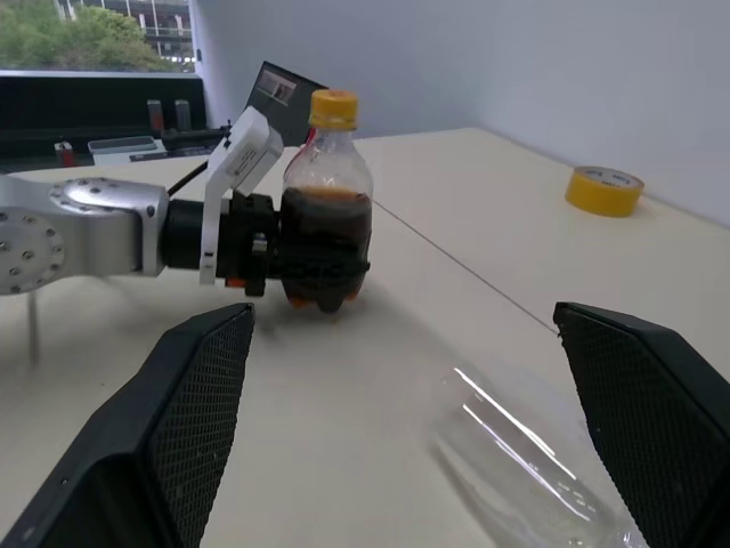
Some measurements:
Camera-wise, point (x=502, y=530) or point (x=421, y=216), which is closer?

point (x=502, y=530)

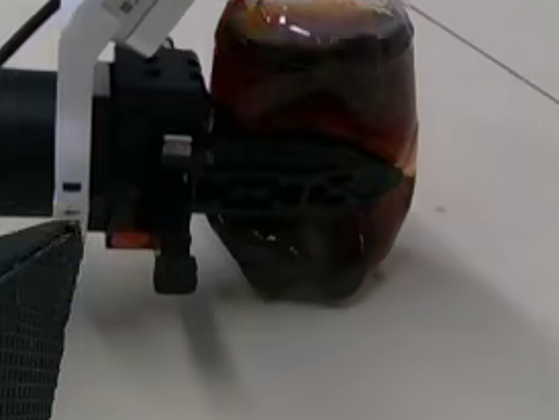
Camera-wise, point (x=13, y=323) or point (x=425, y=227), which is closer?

point (x=13, y=323)

